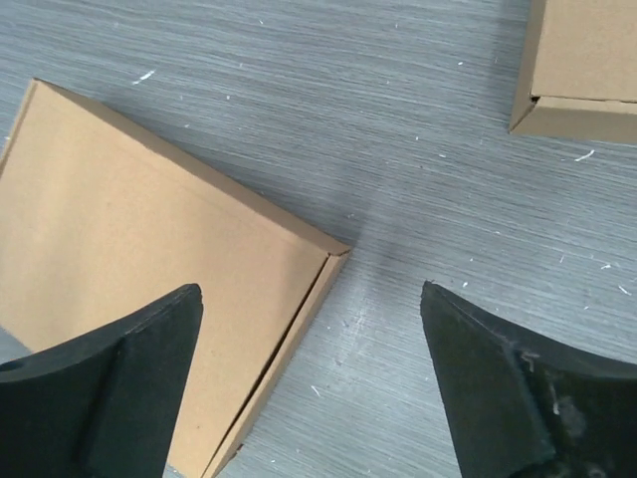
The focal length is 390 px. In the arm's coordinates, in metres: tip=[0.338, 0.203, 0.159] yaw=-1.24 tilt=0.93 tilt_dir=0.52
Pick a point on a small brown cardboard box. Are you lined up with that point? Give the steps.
Small brown cardboard box: pixel (113, 218)
Where the gripper would land if lowered straight down: (358, 274)
Error right in the image ≈ -0.161 m
Error up in the image ≈ 0.039 m
Image right, in the arm's axes = (cos(yaw), sin(yaw)) = (cos(-1.24), sin(-1.24)) = (0.325, -0.946)
Image up, in the arm's axes = (-sin(yaw), cos(yaw)) = (0.946, 0.325)
Move = error right × image right + error up × image up = -0.161 × (0.325, -0.946) + 0.039 × (0.946, 0.325) = (-0.015, 0.165) m
Goal = tip + move = (0.338, 0.203) + (-0.015, 0.165) = (0.323, 0.368) m
Length of the move = √((-0.015)² + 0.165²) = 0.166 m
Lined up (within 0.02 m)? 0.166 ≥ 0.02, so no
